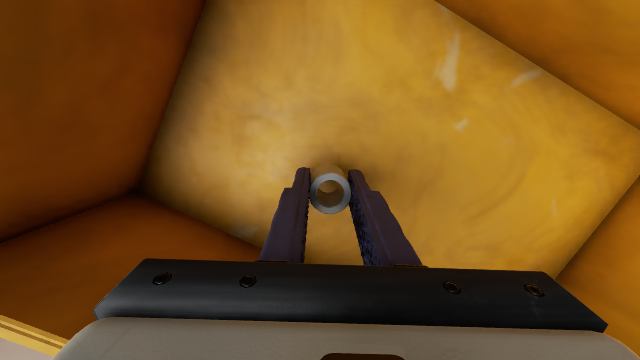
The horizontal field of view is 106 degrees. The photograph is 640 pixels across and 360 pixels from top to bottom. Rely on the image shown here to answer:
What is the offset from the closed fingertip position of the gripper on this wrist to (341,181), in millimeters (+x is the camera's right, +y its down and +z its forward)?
(8, 0, -31)

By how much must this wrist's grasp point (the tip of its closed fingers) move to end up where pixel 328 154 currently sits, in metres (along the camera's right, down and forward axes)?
(0.001, -0.026, 0.026)

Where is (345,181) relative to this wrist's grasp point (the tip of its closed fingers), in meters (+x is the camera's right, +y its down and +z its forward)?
(0.011, 0.000, -0.031)

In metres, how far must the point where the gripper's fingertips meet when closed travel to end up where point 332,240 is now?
0.077

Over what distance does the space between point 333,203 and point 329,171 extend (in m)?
0.026

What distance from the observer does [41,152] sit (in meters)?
0.135

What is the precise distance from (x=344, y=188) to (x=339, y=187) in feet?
0.105

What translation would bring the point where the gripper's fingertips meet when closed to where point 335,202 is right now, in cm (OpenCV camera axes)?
(0.5, 1.6, -2.0)

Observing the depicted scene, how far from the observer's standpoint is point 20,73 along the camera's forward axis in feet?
0.360

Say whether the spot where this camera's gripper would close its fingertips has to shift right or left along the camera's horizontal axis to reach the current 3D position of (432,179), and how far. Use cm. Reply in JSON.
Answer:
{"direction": "right", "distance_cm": 10.4}

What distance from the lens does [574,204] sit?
0.814ft

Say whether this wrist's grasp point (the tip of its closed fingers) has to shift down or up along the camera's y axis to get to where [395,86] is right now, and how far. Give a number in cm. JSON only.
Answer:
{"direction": "up", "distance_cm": 8.6}

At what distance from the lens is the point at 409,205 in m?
0.246

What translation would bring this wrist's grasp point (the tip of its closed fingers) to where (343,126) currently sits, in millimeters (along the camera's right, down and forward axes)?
(15, -52, 20)

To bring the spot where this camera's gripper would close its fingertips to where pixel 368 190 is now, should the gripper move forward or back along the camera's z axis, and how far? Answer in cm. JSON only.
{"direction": "back", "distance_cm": 4.7}

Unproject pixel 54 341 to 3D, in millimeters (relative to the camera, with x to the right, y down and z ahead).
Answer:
(-121, 74, 111)

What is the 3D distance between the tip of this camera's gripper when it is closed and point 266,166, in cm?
6.7

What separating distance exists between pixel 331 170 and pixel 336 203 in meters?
0.025

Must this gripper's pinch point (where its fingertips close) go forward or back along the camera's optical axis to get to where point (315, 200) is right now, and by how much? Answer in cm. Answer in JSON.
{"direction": "back", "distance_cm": 2.8}

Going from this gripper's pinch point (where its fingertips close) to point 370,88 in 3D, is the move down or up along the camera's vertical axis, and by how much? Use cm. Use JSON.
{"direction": "up", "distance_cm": 8.4}
